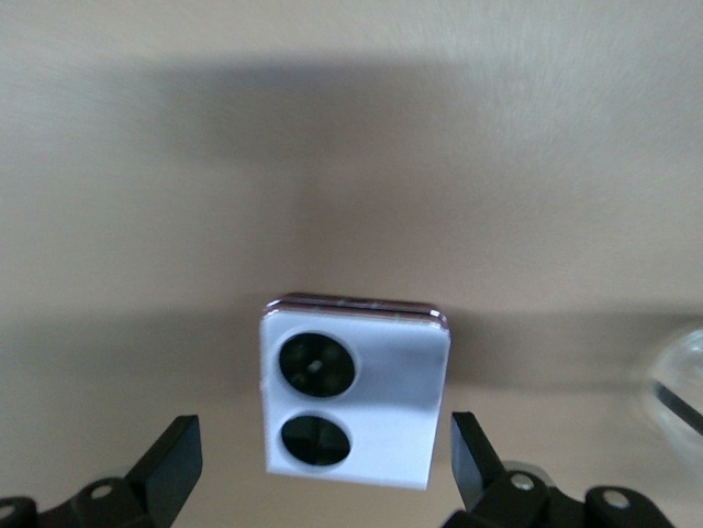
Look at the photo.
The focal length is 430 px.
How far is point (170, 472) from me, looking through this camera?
Its depth is about 12.5 centimeters.
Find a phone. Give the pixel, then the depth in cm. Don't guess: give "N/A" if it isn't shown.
(354, 396), 18.3 centimeters
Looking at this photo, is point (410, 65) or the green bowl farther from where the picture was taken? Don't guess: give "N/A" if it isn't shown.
N/A
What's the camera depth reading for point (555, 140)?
About 14.8 centimeters from the camera.
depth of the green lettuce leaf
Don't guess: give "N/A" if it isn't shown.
N/A
